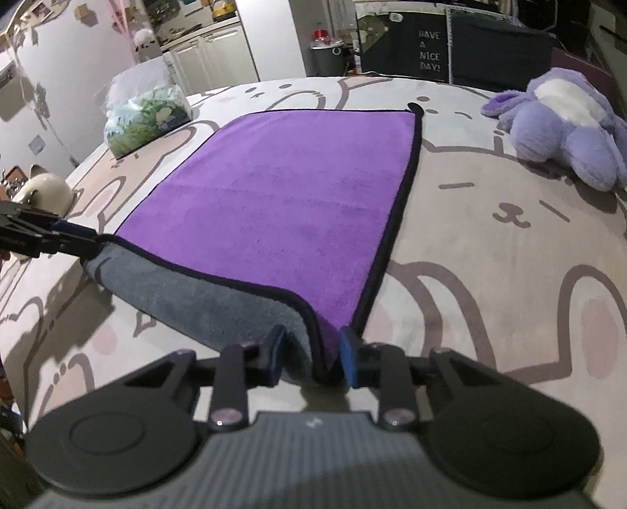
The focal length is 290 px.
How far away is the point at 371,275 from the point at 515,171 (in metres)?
0.203

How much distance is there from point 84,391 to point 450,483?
0.899 ft

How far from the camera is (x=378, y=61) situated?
5.379ft

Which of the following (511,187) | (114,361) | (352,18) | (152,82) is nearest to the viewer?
(114,361)

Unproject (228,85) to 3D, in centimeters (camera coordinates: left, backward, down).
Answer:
(77.0, -218.5, -162.7)

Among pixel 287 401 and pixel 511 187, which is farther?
pixel 511 187

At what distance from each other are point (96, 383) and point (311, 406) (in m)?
0.185

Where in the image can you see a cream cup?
[43,192]

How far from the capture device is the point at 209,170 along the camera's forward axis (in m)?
0.322

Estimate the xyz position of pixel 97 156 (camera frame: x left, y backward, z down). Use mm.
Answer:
(535, -538, -270)

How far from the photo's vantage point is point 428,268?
0.193 metres

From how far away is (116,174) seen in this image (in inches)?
16.52

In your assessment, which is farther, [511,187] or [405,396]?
[511,187]

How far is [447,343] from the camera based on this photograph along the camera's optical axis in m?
0.159

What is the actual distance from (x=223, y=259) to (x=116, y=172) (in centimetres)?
38.9

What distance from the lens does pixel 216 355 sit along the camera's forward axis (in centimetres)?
18.3

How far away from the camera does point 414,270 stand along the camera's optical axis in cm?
19.5

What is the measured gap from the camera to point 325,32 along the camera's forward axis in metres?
1.717
